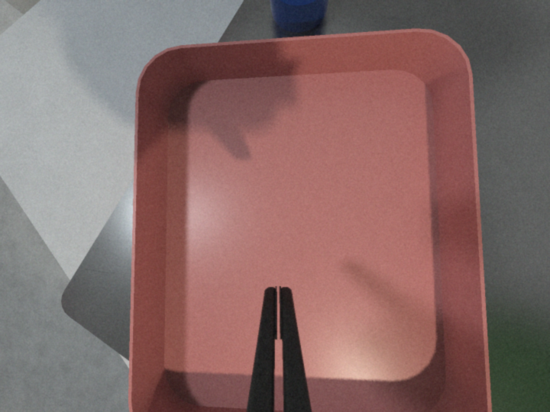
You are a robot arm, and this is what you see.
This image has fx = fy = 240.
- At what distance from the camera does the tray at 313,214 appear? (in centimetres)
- Maybe 19.4 centimetres.
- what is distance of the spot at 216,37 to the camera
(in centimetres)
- Estimated at 21.3 centimetres.
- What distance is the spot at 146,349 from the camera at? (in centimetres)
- It's about 17.4 centimetres away.
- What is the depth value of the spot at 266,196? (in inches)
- Somewhere near 7.8 inches.
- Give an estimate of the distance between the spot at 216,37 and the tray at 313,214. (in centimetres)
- Close to 17.5 centimetres.
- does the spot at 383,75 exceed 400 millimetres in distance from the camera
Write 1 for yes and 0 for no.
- 0
